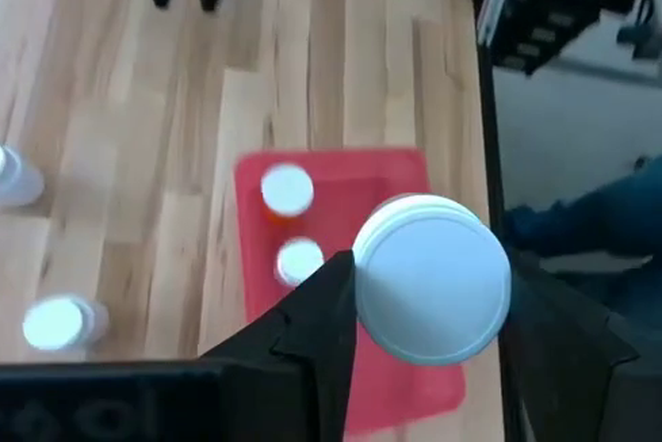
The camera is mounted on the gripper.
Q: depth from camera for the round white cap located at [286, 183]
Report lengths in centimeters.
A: 39.7 cm
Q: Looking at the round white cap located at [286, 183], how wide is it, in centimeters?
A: 4.5 cm
